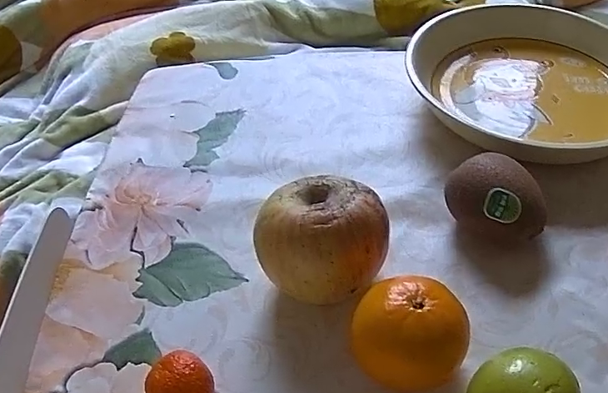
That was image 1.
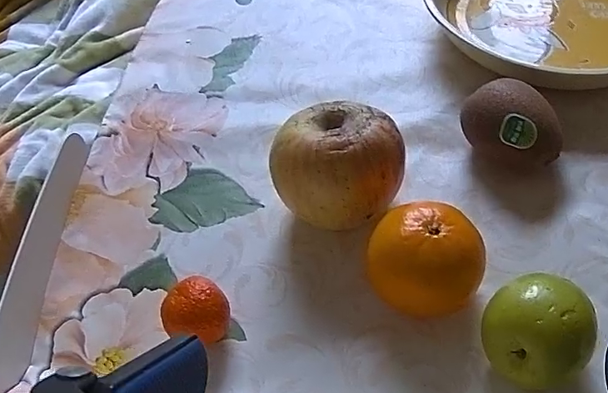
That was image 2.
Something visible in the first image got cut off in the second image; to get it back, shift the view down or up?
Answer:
up
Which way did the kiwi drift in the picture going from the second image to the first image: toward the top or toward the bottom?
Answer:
toward the bottom
